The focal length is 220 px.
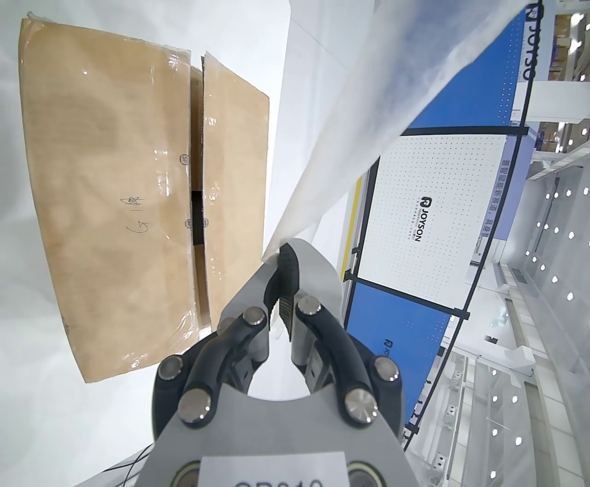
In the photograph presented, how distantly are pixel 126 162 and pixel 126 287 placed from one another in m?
0.12

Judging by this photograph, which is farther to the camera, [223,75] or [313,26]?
[313,26]

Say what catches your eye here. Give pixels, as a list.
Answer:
- white translucent strip (368, 115)

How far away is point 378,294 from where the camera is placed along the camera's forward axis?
92.09 inches

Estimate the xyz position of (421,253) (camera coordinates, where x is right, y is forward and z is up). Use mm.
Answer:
(1235, 2013, -87)

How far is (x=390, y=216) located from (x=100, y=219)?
231.4 cm

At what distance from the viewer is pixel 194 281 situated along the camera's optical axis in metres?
0.26

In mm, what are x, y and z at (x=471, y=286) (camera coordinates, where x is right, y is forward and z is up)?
(1531, 1781, -344)

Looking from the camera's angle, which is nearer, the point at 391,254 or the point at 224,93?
the point at 224,93

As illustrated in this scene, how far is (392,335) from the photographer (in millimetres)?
2276

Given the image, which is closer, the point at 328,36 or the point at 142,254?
the point at 142,254

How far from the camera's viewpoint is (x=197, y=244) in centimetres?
26.9

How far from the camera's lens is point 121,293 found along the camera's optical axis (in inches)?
8.41

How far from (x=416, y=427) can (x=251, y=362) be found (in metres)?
3.10

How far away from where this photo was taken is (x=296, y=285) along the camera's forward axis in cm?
9.5

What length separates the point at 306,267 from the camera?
0.10 metres

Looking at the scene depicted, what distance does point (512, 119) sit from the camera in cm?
149.9

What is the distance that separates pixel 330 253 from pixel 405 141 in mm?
1266
